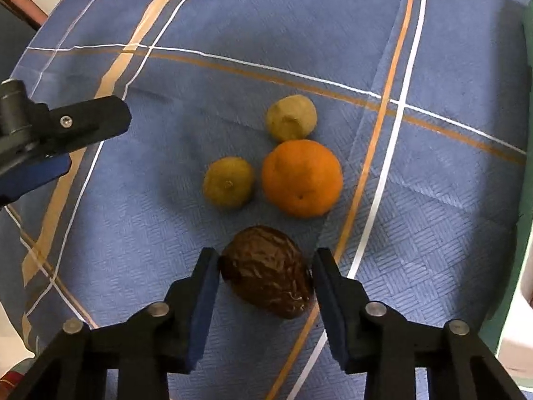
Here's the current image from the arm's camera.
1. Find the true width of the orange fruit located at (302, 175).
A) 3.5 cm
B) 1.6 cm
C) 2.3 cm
A
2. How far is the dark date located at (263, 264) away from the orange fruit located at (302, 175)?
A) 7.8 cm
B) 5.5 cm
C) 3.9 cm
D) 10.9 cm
C
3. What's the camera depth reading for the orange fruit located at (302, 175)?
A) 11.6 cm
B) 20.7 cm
A
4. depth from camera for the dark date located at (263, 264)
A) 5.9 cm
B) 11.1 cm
B
